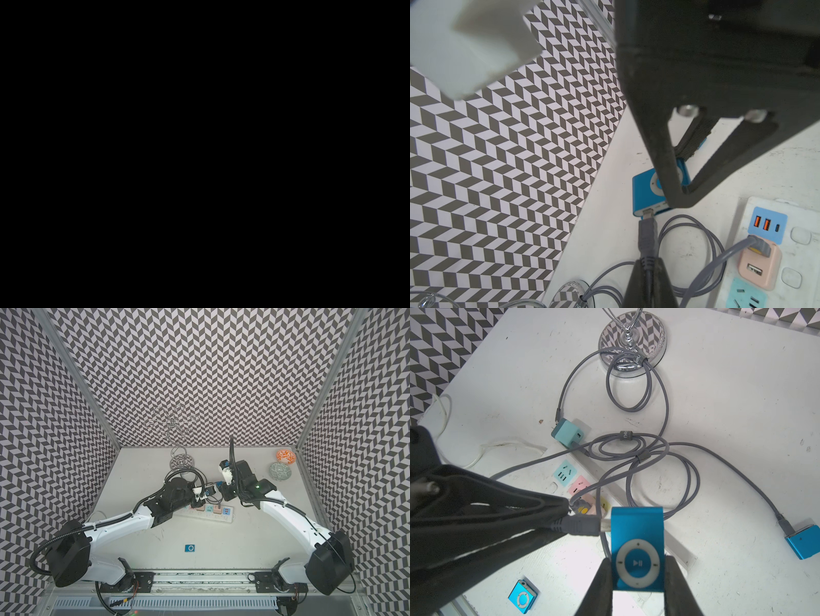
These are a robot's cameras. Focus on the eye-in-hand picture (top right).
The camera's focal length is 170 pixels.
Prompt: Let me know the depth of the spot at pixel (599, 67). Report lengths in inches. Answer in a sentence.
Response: The camera is separated from the spot at pixel (599, 67) by 24.0 in.

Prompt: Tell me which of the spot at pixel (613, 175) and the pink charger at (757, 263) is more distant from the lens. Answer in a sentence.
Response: Of the spot at pixel (613, 175) and the pink charger at (757, 263), the more remote from the camera is the spot at pixel (613, 175).

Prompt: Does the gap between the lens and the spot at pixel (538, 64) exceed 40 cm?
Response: yes

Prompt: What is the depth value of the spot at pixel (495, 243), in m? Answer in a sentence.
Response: The distance between the lens and the spot at pixel (495, 243) is 0.426 m.

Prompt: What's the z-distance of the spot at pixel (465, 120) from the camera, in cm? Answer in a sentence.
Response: The spot at pixel (465, 120) is at a depth of 41.0 cm.

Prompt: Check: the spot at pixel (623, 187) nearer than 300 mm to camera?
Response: no

